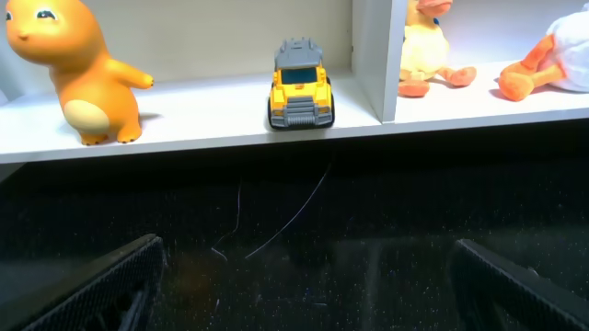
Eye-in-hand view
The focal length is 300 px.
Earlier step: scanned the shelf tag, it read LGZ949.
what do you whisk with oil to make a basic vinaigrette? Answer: Vinegar
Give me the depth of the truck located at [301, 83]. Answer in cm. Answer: 29.4 centimeters.
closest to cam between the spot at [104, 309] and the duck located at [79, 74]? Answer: The spot at [104, 309].
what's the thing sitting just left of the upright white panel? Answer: A yellow toy truck
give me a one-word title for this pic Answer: Toys
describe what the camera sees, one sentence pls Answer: A white shelf holds an orange figurine, a yellow toy truck and two plush toys, above a shiny black surface with the dark gripper fingers at the bottom corners.
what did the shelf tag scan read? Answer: The shelf tag read LGZ949.
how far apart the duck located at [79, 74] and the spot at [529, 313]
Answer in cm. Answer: 34.5 centimeters.
